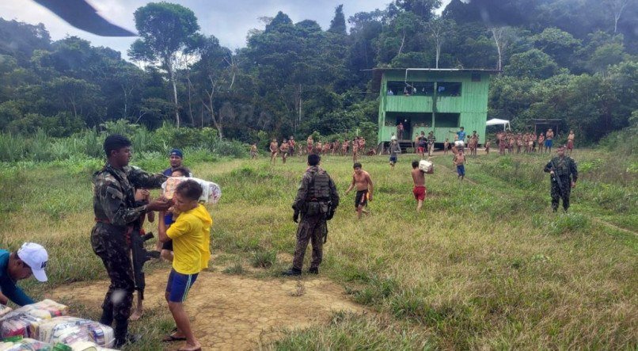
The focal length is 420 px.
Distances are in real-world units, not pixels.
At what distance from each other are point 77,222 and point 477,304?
7.27 meters

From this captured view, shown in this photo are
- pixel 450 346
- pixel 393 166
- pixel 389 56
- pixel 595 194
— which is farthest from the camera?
pixel 389 56

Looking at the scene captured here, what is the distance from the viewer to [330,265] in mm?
5723

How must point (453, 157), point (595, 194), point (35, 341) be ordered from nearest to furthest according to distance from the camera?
1. point (35, 341)
2. point (595, 194)
3. point (453, 157)

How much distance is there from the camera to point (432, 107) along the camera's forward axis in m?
28.0

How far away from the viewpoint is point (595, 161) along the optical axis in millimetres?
15930

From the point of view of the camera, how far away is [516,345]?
3.43 m

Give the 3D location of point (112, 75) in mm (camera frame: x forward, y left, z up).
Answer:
(33500, 16575, 7986)

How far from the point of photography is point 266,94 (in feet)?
119

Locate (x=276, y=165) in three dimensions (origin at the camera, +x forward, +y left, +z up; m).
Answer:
(19.33, 1.96, 0.48)

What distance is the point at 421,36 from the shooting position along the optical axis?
42.4 metres

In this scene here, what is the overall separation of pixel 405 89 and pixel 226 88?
15604 mm

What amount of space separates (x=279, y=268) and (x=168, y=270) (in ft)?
4.93

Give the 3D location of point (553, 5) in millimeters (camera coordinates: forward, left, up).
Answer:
(49219, -27611, 19928)

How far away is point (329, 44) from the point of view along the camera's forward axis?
147ft

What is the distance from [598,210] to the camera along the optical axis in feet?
33.3

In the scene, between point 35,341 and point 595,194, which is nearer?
point 35,341

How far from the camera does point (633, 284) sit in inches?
191

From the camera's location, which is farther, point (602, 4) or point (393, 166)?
point (602, 4)

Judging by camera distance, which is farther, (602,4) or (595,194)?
(602,4)

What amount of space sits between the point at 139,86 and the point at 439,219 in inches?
1306

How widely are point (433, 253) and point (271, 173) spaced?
8.88 meters

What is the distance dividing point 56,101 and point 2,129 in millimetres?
4836
